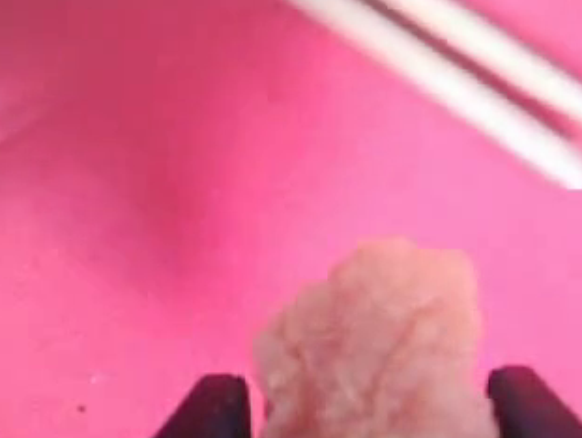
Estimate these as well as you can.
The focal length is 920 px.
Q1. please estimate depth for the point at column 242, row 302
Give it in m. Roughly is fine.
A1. about 0.16 m

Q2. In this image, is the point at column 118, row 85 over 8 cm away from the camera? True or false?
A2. true

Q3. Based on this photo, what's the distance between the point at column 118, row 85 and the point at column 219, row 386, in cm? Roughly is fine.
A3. about 6 cm

